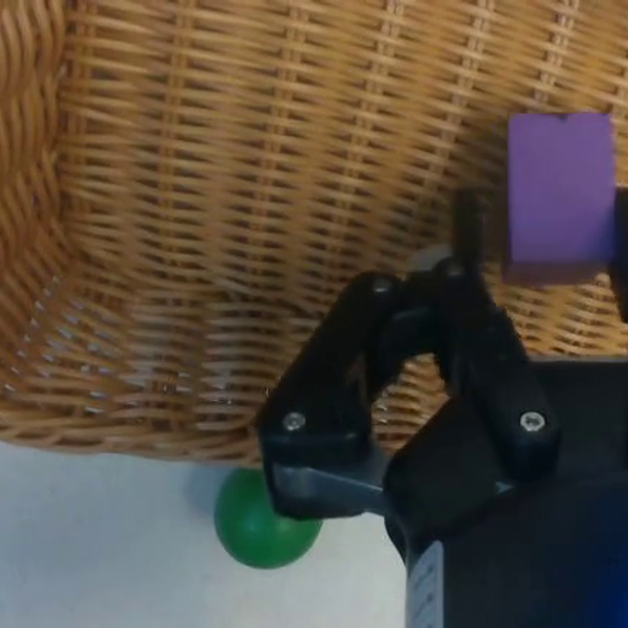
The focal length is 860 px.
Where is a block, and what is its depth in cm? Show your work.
Position in the image: (562, 169)
Endpoints: (559, 283), (562, 114)
Size in pixels = √((562 - 559)² + (283 - 114)²) = 169 px
Real size ≈ 4.5 cm
Depth = focal length · real size / size in pixels = 860 · 4.5 / 169 = 22.9 cm
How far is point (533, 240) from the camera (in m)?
0.222
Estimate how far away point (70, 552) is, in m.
0.361
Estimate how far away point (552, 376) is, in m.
0.155
